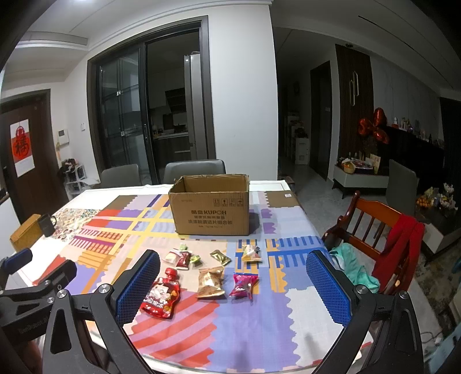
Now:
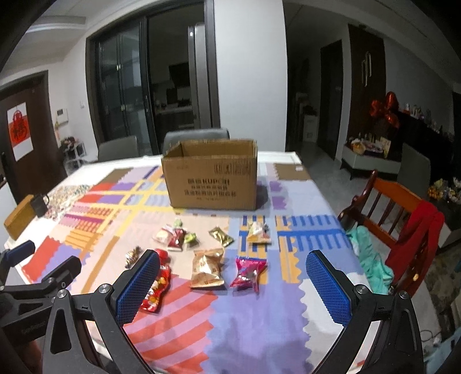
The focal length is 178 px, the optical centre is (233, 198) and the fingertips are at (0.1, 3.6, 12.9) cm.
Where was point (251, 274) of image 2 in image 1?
[246, 285]
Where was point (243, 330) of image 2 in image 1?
[241, 330]
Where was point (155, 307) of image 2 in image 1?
[168, 314]
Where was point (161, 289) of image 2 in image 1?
[173, 300]
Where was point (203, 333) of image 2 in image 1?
[208, 333]
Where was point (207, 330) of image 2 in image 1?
[211, 331]
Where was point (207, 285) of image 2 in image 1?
[211, 295]
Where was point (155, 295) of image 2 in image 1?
[169, 304]
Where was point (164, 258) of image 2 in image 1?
[174, 275]
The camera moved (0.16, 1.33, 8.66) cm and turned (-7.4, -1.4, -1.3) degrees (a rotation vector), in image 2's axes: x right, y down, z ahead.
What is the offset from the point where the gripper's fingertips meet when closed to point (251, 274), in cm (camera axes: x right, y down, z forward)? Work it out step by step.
Same point in image 1: (246, 285)
Lens distortion: too large to triangulate
Estimated depth: about 28.0 cm
Right of the camera: about 3.0 cm
Down from the camera: about 12.8 cm
From the fingertips = (right, down, depth) - fingertips = (3.0, 12.8, 28.0) - (0.1, 3.6, 12.9) = (2.9, 9.2, 15.1) cm
Between the fingers? no
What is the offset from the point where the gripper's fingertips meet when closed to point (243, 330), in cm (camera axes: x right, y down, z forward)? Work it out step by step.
Same point in image 1: (241, 330)
Lens distortion: too large to triangulate
Estimated depth: about 21.8 cm
Right of the camera: about 1.6 cm
Down from the camera: about 20.4 cm
From the fingertips = (right, down, depth) - fingertips = (1.6, 20.4, 21.8) - (0.1, 3.6, 12.9) = (1.5, 16.8, 8.9) cm
Between the fingers? no
